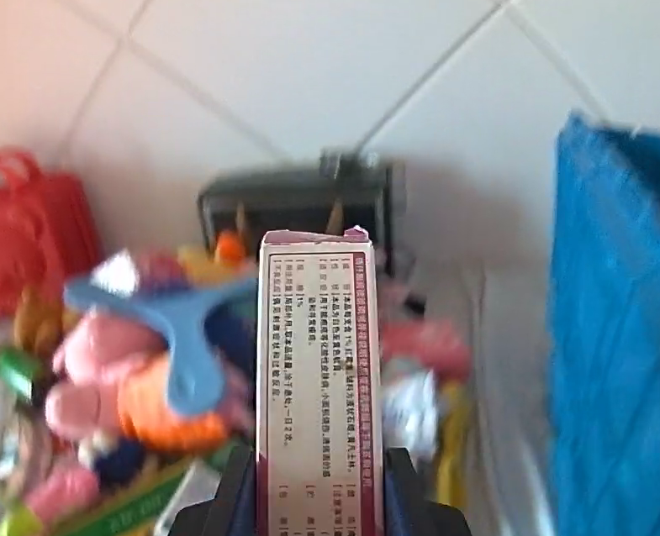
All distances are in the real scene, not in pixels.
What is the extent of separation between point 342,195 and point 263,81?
239 mm

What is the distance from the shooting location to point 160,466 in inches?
17.97

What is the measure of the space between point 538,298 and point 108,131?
0.760m

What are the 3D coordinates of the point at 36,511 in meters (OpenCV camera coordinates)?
(-0.244, 0.195, 0.346)

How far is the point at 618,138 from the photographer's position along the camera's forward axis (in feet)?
1.668

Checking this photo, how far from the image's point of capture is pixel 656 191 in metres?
0.512

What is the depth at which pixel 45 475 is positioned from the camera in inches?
18.36

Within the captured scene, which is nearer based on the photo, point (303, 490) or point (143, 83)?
point (303, 490)

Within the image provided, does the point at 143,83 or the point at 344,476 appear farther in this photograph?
the point at 143,83

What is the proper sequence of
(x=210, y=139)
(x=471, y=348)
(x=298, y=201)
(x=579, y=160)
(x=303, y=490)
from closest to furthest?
(x=303, y=490) < (x=579, y=160) < (x=471, y=348) < (x=298, y=201) < (x=210, y=139)

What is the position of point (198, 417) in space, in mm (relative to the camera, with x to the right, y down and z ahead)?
(-108, 120, 402)

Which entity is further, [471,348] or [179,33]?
[179,33]

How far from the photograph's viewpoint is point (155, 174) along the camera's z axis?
2.844 ft

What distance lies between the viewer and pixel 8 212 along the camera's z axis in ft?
2.433

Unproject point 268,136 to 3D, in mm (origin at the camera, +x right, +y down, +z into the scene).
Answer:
(-98, -214, 820)

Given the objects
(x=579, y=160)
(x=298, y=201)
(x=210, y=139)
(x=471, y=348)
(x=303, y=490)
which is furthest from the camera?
(x=210, y=139)

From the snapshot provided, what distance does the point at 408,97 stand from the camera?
0.768 m

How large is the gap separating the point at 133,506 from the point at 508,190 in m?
0.708

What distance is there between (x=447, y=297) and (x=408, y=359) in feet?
0.790

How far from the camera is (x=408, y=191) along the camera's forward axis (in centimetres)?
83.5

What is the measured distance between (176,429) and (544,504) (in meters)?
0.344

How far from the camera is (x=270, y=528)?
0.098 m

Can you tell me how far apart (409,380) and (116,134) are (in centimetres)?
67.0
